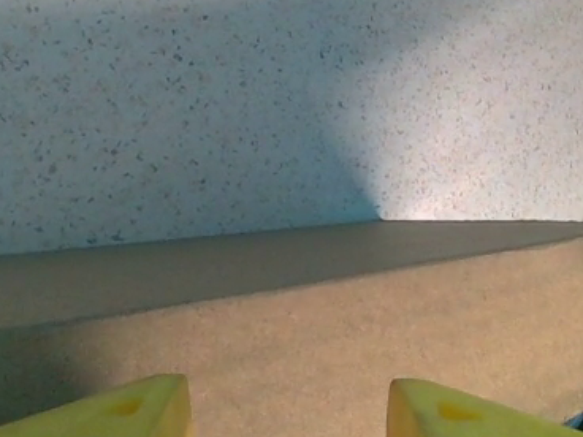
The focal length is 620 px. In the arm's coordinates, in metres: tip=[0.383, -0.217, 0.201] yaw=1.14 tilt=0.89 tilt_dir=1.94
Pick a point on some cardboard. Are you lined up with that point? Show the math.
Cardboard: pixel (290, 326)
Where the gripper would land, going straight down: (169, 376)
Error right in the image ≈ 0.032 m
Error up in the image ≈ 0.008 m
Image right, in the arm's axes = (cos(yaw), sin(yaw)) = (cos(1.14), sin(1.14)) = (0.418, 0.909)
Image up, in the arm's axes = (-sin(yaw), cos(yaw)) = (-0.909, 0.418)
Move = error right × image right + error up × image up = 0.032 × (0.418, 0.909) + 0.008 × (-0.909, 0.418) = (0.006, 0.032) m
Goal = tip + move = (0.383, -0.217) + (0.006, 0.032) = (0.389, -0.185) m
Length of the move = √(0.006² + 0.032²) = 0.033 m
Lined up (within 0.02 m)? 0.033 ≥ 0.02, so no
